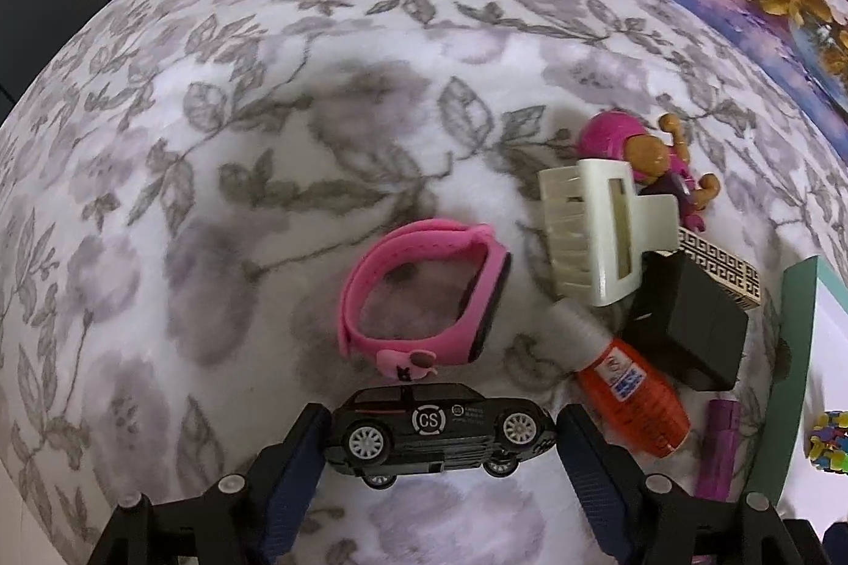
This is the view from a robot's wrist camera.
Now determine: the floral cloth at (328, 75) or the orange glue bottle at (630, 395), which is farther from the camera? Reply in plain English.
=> Comparing the orange glue bottle at (630, 395) and the floral cloth at (328, 75), the more distant object is the floral cloth.
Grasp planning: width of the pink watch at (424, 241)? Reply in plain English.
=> A grasp on the pink watch at (424, 241) requires a jaw opening of about 5.1 cm.
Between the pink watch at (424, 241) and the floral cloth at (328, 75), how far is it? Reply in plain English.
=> The actual distance between the floral cloth at (328, 75) and the pink watch at (424, 241) is close to 11.6 cm.
